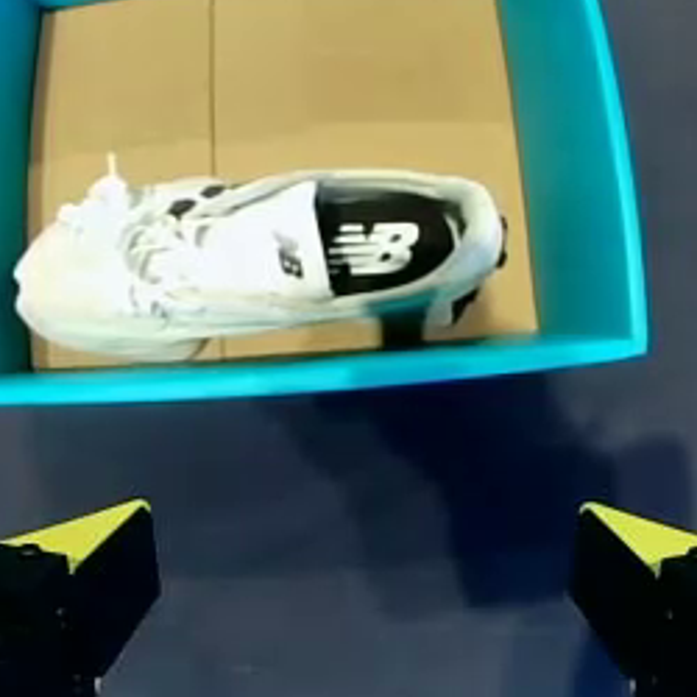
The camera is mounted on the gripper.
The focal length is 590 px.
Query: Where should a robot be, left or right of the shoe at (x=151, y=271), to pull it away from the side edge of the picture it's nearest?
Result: right
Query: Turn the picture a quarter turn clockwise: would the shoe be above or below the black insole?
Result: above
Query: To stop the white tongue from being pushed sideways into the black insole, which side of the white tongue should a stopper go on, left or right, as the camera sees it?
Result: right
